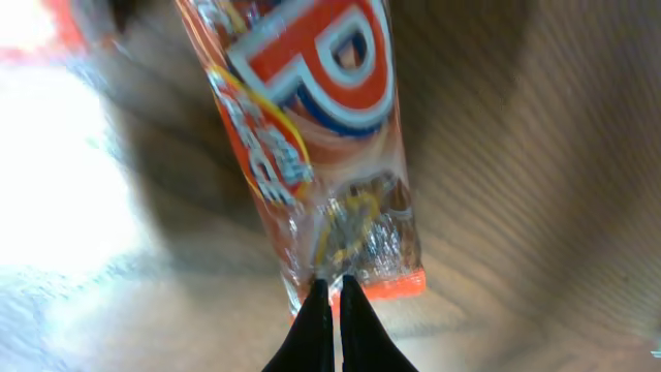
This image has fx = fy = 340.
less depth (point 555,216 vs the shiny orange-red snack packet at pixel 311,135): The shiny orange-red snack packet at pixel 311,135
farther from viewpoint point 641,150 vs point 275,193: Point 641,150
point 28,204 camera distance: 7.3 centimetres
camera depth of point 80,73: 6.7 centimetres
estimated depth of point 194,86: 7.6 centimetres
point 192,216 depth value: 8.9 centimetres
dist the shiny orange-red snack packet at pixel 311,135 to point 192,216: 4.0 centimetres
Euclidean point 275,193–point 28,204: 5.4 centimetres
